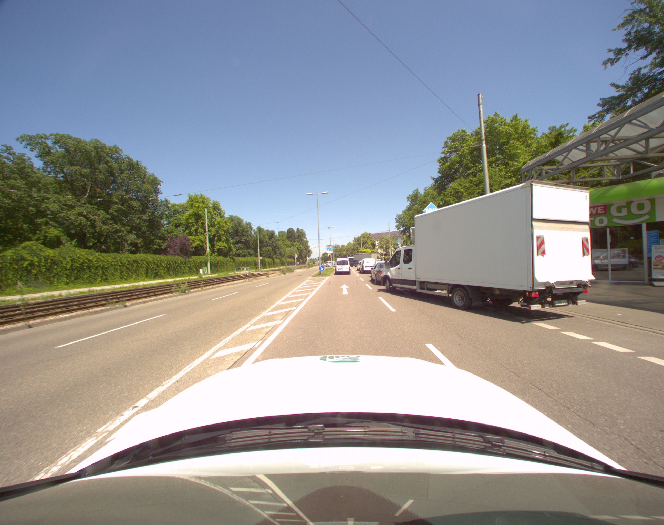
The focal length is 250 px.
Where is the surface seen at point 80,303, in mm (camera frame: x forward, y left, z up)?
(11469, 11818, -1922)

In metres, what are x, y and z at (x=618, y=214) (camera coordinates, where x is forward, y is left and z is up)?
(10.30, -11.68, 1.89)

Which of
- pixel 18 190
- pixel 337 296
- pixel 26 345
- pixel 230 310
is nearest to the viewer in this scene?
pixel 26 345

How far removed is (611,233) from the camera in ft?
34.8

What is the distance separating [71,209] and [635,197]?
42893 millimetres

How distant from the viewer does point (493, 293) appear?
7.43 metres

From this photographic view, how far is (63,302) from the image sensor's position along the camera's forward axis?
12.1m

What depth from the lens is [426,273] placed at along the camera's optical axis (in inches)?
363

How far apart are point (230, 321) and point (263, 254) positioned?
73.8 m

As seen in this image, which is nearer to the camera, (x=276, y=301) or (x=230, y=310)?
(x=230, y=310)

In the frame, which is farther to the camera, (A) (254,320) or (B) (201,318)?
(B) (201,318)

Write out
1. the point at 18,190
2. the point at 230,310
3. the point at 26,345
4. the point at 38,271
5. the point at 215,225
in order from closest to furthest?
the point at 26,345 < the point at 230,310 < the point at 38,271 < the point at 18,190 < the point at 215,225

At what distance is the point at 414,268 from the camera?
10.1 metres

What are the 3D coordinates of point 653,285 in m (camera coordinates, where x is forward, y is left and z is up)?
(9.31, -11.87, -0.91)

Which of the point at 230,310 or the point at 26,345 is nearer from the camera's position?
the point at 26,345

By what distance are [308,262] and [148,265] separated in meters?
40.1

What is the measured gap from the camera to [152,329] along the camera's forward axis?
605cm

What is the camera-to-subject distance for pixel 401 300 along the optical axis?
936 centimetres

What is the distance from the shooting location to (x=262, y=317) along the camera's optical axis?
270 inches

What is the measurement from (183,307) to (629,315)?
1330 cm

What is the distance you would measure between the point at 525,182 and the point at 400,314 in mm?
4436

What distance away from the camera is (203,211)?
1792 inches

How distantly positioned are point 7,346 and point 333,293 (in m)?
9.31
